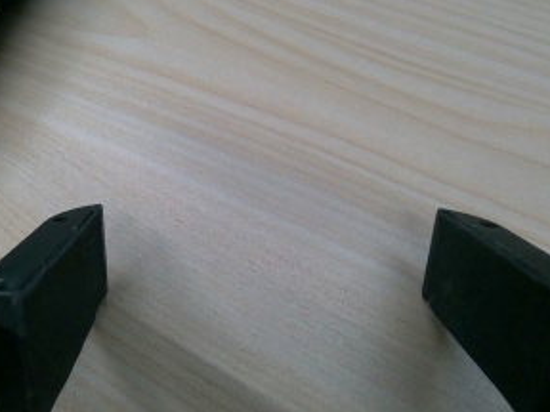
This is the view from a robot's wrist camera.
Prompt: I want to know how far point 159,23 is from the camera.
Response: It's about 14.6 centimeters away.

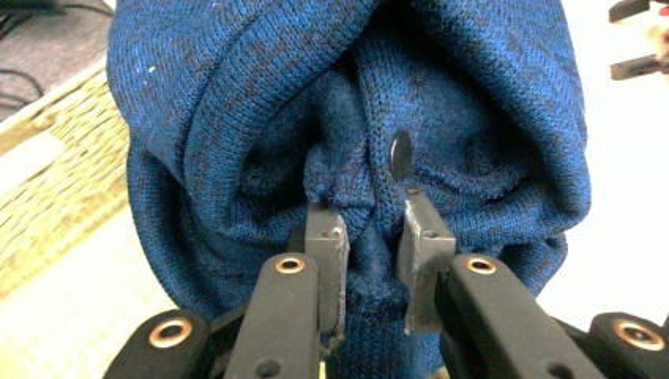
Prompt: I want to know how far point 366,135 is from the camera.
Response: It's about 8.9 centimeters away.

